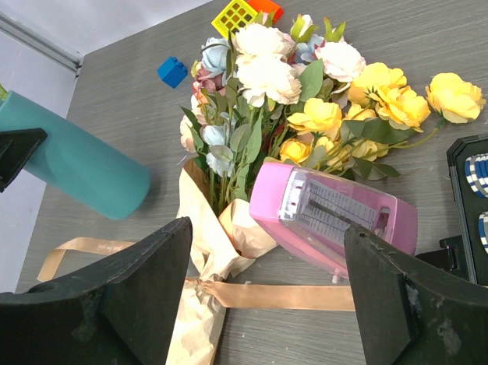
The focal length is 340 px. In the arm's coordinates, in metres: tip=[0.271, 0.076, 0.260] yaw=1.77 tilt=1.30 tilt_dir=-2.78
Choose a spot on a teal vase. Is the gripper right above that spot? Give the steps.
Teal vase: at (75, 161)
Where the gripper would land: (389, 279)
Error right in the picture ≈ -0.350 m
Error up in the picture ≈ 0.154 m
Picture right, in the arm's axes = (cos(yaw), sin(yaw)) = (cos(1.77), sin(1.77)) = (-0.198, 0.980)
Picture up, in the arm's axes = (-sin(yaw), cos(yaw)) = (-0.980, -0.198)
Move = error right × picture right + error up × picture up = -0.350 × (-0.198, 0.980) + 0.154 × (-0.980, -0.198) = (-0.082, -0.373) m
Goal = tip + move = (0.271, 0.076) + (-0.082, -0.373) = (0.189, -0.297) m
Distance to move = √((-0.082)² + (-0.373)²) = 0.382 m
Lined up (within 0.02 m)? 0.382 ≥ 0.02, so no
